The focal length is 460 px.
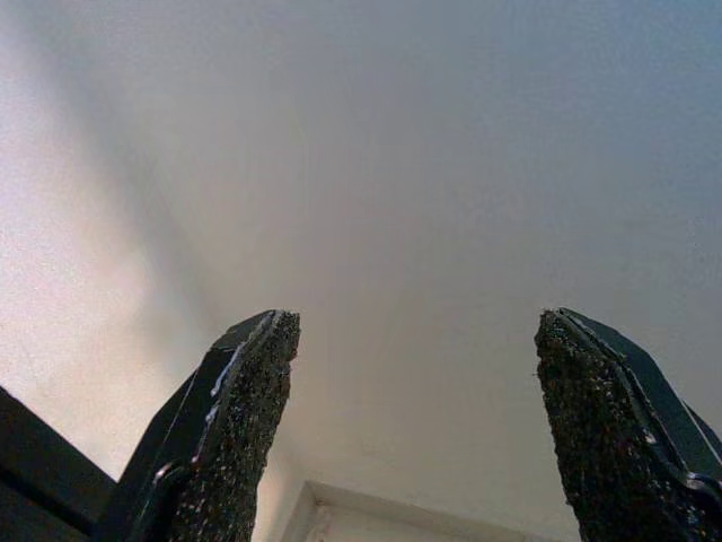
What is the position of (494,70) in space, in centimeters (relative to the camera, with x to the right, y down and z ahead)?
(7.0, -10.8, 24.7)

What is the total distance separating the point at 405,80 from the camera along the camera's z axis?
0.267 meters

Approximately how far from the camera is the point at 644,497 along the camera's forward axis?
6.7 cm

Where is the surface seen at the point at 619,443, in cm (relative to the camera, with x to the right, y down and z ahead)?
(4.1, 2.8, 7.4)

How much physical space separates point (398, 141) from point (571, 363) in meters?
0.228

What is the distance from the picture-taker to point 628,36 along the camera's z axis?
0.217 m

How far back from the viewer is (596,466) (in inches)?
3.15

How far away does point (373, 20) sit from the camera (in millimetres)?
250

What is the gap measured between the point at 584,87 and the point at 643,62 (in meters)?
0.027

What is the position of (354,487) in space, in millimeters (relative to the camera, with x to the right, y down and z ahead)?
(-19, 368, 772)

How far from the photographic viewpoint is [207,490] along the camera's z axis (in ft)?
0.223

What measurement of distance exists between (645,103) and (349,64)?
0.533 ft

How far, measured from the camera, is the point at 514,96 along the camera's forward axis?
25.2 centimetres

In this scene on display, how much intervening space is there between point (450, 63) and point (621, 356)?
0.214m

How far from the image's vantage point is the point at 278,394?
103mm

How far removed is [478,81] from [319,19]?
0.319ft

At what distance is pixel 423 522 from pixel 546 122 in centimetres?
73.6

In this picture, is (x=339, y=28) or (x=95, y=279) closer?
(x=339, y=28)

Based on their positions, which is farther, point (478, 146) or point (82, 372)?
point (82, 372)

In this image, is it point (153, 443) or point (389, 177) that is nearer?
point (153, 443)

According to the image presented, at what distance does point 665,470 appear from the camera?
0.065 metres

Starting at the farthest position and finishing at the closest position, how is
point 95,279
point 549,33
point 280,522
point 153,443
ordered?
point 280,522 > point 95,279 > point 549,33 > point 153,443

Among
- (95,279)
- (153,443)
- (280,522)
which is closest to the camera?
(153,443)
